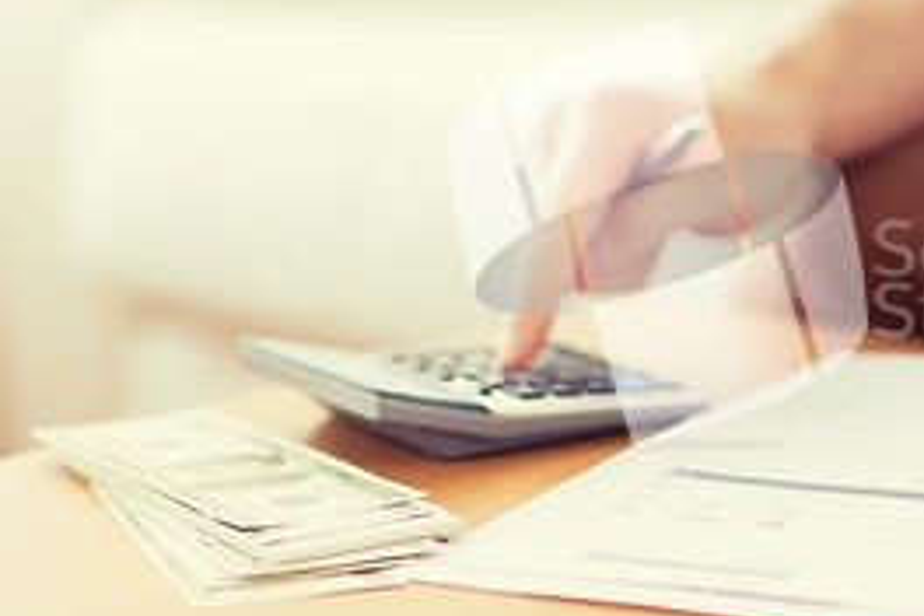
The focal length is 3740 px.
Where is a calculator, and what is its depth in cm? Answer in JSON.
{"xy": [474, 393], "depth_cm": 128.7}
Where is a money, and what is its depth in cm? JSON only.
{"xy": [250, 509], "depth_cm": 118.1}
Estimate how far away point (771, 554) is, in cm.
113.2
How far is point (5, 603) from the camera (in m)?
1.123
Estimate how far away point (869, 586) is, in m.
1.099
